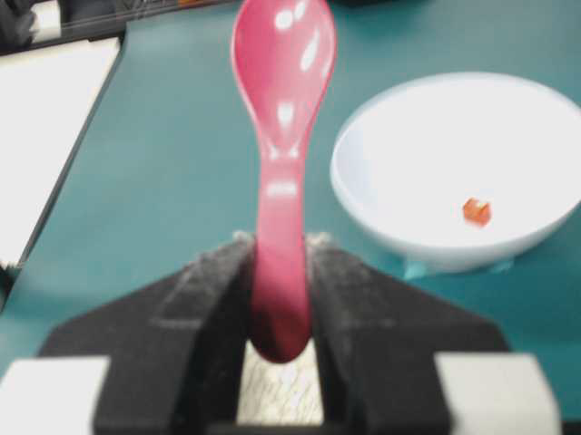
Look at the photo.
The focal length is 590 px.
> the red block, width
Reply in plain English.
That'd be about 0.7 in.
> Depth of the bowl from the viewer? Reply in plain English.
I'd estimate 16.8 in.
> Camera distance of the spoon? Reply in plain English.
I'd say 6.9 in.
